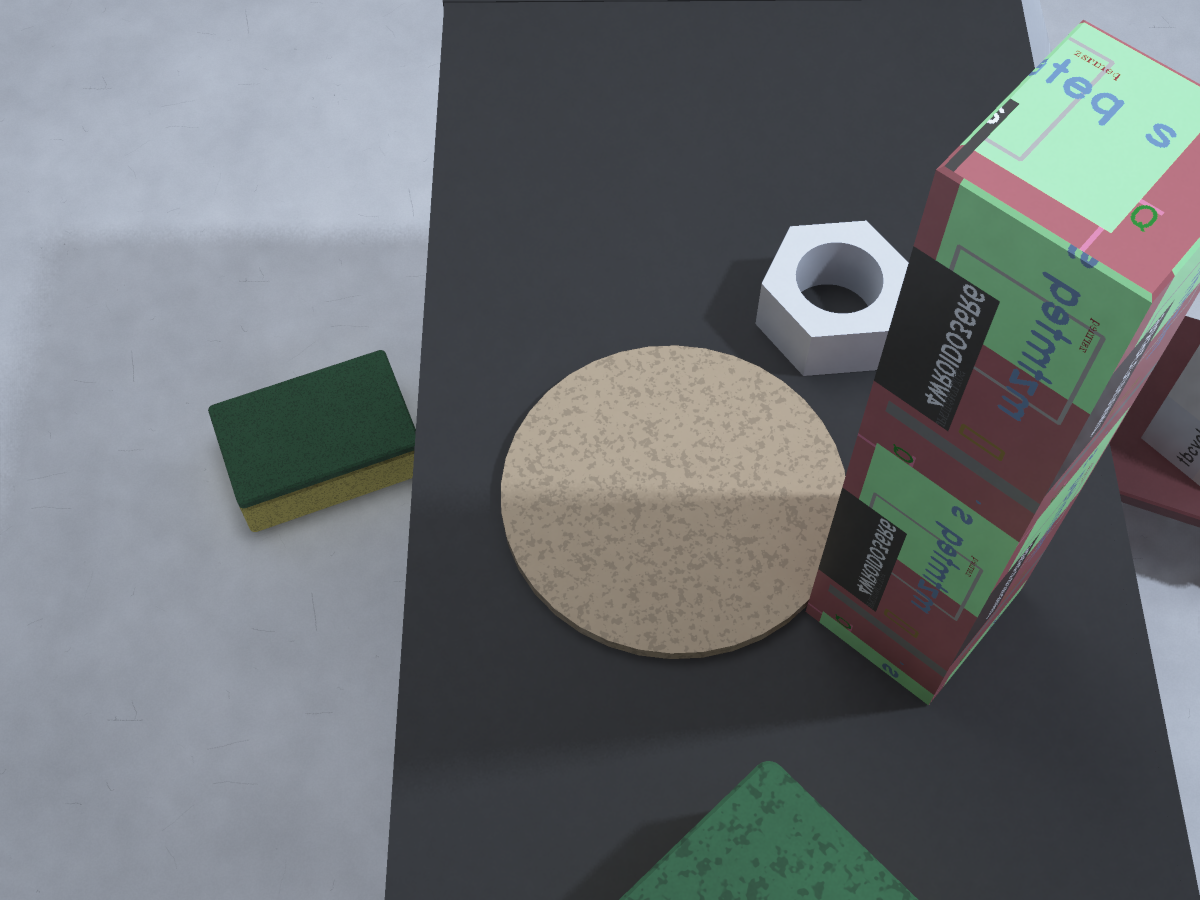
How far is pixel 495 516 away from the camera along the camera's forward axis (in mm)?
404

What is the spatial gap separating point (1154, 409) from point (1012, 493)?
41.4cm

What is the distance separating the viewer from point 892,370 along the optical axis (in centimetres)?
28.2

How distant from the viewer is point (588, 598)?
1.271 ft

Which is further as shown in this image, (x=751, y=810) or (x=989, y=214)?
(x=751, y=810)

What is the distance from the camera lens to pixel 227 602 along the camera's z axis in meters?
0.688

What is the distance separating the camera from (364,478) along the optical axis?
70.0 cm

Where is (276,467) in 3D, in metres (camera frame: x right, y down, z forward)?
(-0.150, 0.008, 0.687)

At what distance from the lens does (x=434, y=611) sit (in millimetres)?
390

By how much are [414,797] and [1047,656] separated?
0.545ft

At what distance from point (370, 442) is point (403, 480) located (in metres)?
0.032

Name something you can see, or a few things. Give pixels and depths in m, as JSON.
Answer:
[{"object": "box", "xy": [1014, 350], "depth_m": 0.252}, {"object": "sponge", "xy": [315, 440], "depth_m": 0.694}]

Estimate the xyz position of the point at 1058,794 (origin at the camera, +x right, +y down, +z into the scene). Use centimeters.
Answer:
(11.3, 8.5, 36.5)

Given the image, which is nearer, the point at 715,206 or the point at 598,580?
the point at 598,580

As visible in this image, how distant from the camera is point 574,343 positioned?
16.98 inches

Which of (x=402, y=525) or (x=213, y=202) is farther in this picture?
(x=213, y=202)

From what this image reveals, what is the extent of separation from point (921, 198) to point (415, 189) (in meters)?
0.409

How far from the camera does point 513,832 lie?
36.1 centimetres
